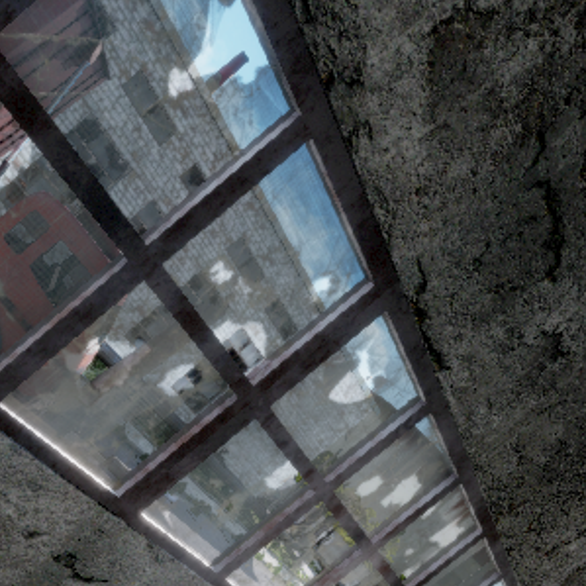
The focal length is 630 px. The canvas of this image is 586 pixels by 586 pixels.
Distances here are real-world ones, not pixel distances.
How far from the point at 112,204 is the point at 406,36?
175 cm

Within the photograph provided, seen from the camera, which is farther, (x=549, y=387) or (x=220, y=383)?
(x=220, y=383)

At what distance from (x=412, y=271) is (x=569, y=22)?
5.17ft

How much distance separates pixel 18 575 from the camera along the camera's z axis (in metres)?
3.71

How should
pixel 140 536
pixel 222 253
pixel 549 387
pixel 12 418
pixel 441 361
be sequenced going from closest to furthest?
pixel 12 418
pixel 140 536
pixel 441 361
pixel 549 387
pixel 222 253

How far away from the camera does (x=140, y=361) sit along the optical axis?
33.6ft

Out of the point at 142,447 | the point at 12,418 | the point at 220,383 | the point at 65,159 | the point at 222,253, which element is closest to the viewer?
the point at 65,159

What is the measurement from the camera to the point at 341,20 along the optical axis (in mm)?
3424

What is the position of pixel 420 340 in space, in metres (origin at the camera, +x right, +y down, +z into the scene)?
(0.92, 0.40, 4.88)

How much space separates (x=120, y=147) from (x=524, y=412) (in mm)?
24169

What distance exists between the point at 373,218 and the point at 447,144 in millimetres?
582

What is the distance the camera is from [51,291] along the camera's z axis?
1166 cm

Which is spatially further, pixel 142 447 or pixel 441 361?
pixel 142 447

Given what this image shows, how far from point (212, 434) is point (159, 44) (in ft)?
82.6

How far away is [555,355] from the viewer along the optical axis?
587cm

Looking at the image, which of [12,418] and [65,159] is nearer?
[65,159]

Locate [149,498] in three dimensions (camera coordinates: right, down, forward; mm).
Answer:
(-1002, 1442, 4113)

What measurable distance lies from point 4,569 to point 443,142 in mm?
3817

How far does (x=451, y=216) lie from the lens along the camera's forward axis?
14.5 ft

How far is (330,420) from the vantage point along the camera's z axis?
1649 inches

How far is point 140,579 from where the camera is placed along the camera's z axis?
4.35m

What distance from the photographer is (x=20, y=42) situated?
8966 millimetres

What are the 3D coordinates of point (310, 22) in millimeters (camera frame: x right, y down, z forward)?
(45, -1229, 3336)
